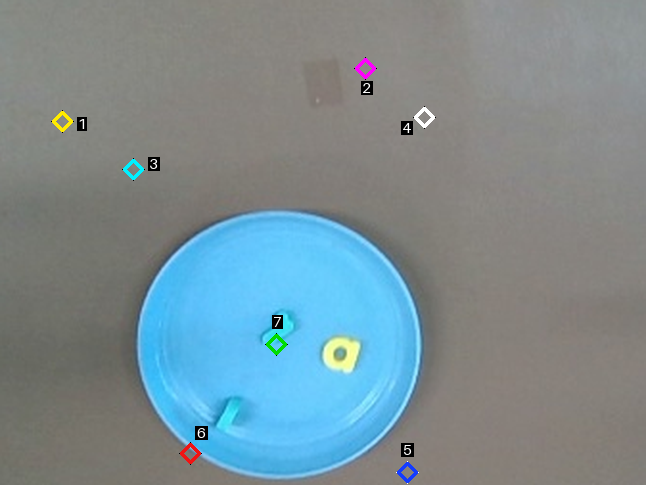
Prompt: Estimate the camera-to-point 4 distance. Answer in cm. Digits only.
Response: 51.8

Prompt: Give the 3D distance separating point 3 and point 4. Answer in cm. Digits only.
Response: 20.3

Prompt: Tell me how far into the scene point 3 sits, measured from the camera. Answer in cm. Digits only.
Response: 52.6

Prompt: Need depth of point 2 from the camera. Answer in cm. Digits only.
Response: 51.1

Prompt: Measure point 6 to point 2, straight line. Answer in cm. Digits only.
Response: 31.3

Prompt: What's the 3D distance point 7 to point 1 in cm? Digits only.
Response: 20.9

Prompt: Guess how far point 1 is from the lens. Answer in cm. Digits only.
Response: 52.0

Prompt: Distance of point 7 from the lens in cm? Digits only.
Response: 54.5

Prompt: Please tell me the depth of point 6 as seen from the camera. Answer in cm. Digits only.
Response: 56.9

